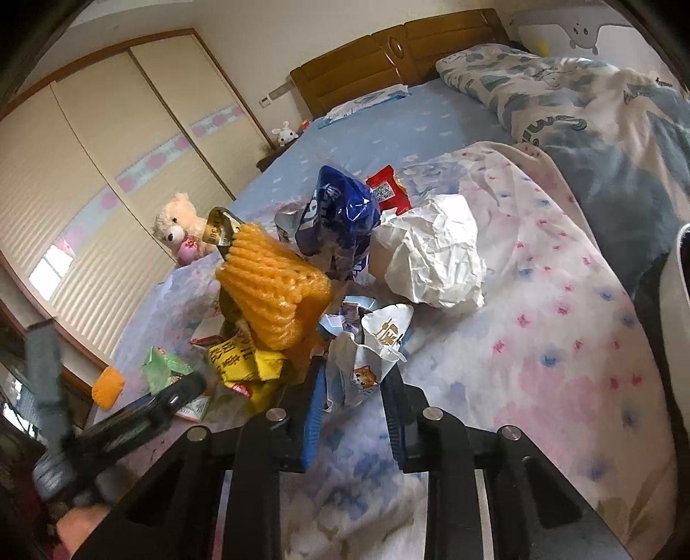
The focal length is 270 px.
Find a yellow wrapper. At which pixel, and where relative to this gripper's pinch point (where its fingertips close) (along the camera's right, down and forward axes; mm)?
[242,358], offset (-70, 3, 25)

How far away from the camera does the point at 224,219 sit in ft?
0.696

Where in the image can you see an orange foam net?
(276, 293)

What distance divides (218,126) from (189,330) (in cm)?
218.0

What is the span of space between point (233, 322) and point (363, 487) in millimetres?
148

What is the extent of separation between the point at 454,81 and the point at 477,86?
421 mm

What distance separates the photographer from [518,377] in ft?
0.352

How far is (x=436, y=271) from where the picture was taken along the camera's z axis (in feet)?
0.400

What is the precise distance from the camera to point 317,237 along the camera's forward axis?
14.4 centimetres

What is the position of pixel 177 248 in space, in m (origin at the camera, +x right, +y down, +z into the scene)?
(-0.410, -0.110, 0.525)

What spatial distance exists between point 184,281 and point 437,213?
1.660 feet

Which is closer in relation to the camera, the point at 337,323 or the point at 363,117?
the point at 337,323

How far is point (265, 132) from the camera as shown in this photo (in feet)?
6.974

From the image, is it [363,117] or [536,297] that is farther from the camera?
[363,117]

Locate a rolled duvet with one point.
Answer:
(604, 129)

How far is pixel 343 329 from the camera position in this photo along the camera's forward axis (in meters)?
0.111

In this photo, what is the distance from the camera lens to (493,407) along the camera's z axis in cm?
10.4

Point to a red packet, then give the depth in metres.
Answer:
(386,190), 0.202 metres

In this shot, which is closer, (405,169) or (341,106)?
(405,169)

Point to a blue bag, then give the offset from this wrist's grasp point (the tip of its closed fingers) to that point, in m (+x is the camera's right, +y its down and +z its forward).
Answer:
(341,216), offset (-0.006, -0.076, 0.000)

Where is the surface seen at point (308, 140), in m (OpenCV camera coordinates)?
(-0.247, -0.906, 1.354)

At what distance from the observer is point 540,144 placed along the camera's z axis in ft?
0.697
